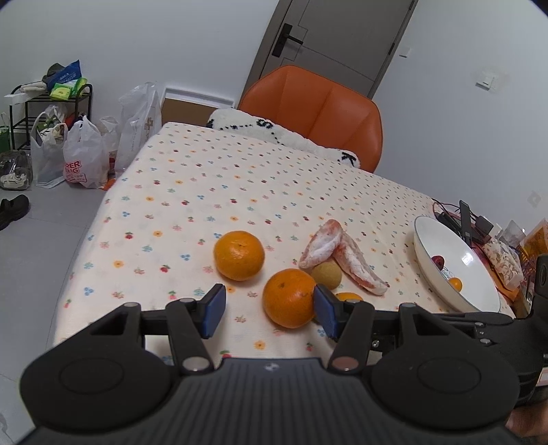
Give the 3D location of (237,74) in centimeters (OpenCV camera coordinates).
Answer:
(-21.3, -98.0, 139.1)

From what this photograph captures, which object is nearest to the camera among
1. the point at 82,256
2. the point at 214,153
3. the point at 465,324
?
the point at 465,324

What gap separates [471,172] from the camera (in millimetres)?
907

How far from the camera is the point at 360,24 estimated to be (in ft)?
4.014

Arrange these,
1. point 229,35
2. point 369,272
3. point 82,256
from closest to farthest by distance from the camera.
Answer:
point 82,256
point 369,272
point 229,35

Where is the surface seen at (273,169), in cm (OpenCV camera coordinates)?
(0.3, -9.2, 38.4)

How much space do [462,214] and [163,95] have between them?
1615mm

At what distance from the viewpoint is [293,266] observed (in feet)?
0.782

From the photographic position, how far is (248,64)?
4.458ft

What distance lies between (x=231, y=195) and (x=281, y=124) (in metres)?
0.607

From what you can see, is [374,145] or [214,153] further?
[374,145]

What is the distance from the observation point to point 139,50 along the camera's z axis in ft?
3.672

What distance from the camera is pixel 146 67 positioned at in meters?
1.212

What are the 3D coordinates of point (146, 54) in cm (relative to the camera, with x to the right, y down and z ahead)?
(-76.4, -107.4, 114.9)

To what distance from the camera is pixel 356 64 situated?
143.1 centimetres

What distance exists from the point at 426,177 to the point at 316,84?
820mm

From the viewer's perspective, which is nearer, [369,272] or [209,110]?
[369,272]

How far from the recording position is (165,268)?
185 mm

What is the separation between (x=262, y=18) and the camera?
1.153m

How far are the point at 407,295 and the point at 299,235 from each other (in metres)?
0.150

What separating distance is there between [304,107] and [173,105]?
3.196 ft

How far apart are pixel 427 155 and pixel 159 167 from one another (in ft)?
4.482

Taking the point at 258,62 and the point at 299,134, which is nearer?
the point at 299,134
